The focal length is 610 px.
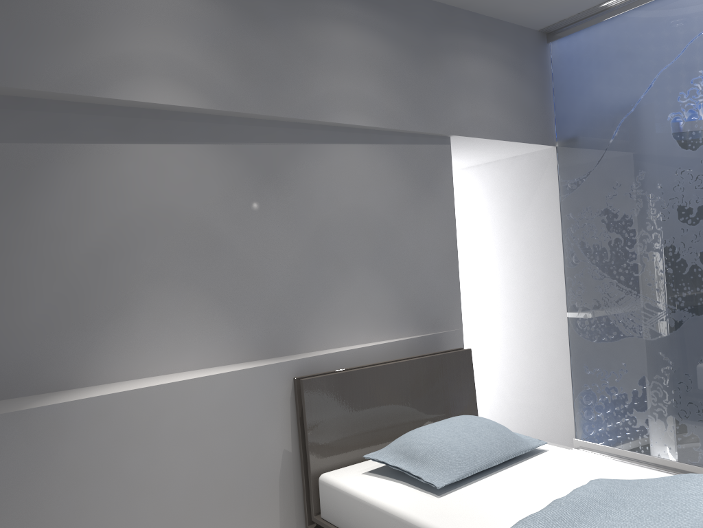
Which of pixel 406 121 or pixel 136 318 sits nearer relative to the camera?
pixel 136 318

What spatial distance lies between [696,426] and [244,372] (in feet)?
8.28

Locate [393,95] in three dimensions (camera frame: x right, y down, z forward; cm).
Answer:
(22, -88, 320)

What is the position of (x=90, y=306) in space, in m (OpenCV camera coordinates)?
(-1.01, 0.16, 2.36)

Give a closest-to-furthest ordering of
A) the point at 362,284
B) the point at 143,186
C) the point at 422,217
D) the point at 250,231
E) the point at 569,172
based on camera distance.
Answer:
the point at 143,186, the point at 250,231, the point at 362,284, the point at 422,217, the point at 569,172

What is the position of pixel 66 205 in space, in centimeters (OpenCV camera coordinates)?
(-109, -22, 232)

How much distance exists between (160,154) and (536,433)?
3187mm

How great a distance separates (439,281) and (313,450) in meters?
1.23

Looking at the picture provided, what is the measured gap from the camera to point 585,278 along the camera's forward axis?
387cm

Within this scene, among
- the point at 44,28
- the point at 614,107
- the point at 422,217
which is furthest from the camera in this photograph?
the point at 614,107

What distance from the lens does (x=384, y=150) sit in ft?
10.5

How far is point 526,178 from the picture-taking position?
425 cm

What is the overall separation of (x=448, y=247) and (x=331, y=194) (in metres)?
0.82

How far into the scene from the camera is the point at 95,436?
213 centimetres

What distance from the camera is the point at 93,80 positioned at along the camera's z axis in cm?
230

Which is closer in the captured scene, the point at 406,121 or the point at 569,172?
the point at 406,121

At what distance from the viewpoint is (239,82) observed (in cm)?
267

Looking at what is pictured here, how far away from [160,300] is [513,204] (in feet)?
8.98

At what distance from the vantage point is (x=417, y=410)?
2967 mm

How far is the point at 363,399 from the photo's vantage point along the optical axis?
9.16 ft

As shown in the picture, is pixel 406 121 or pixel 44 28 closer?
pixel 44 28

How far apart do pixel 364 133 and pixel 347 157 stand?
0.17 metres

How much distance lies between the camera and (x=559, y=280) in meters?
4.06
